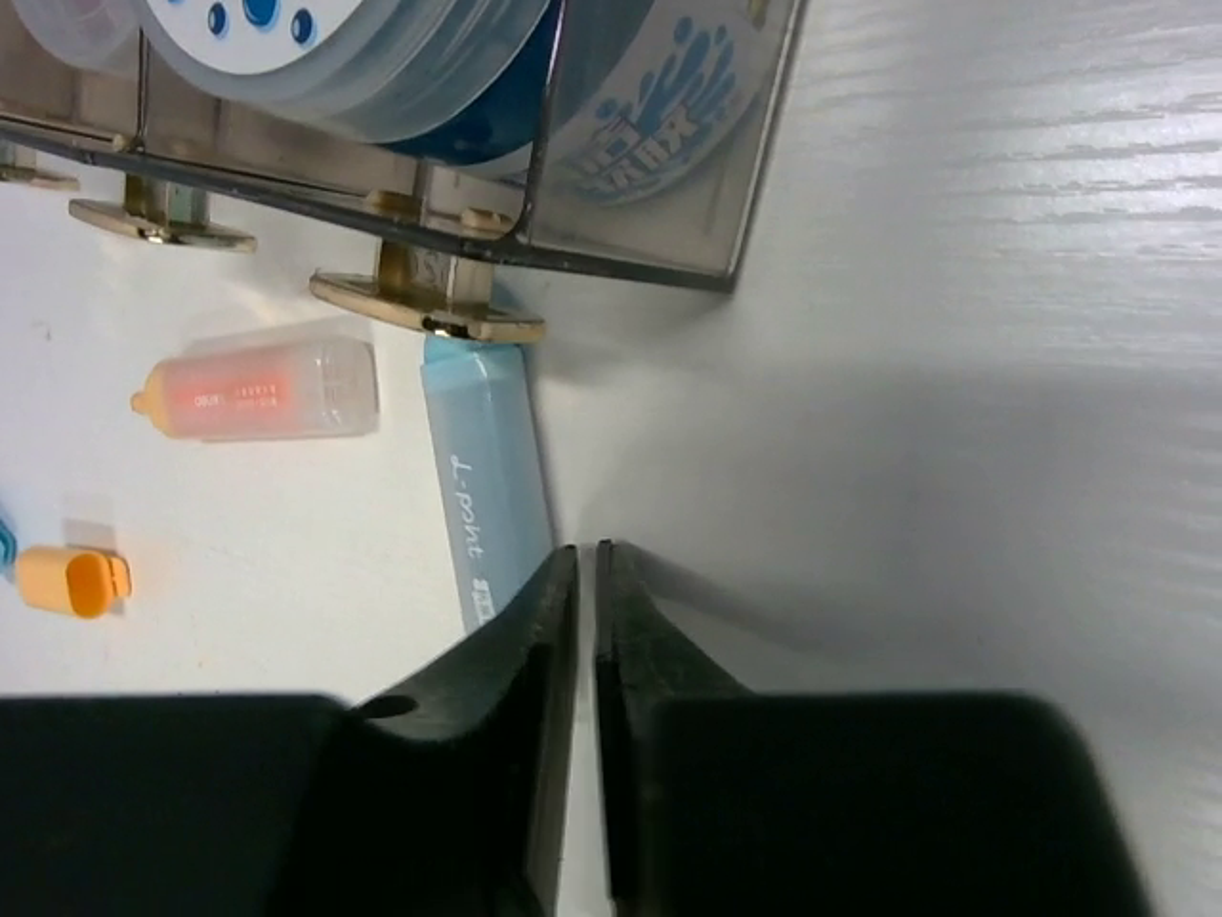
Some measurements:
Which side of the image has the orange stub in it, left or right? left
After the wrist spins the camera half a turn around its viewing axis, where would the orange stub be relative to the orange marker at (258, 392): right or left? right
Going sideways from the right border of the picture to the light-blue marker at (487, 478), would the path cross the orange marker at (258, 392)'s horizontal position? no
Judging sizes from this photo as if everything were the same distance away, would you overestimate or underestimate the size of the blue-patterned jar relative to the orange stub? overestimate
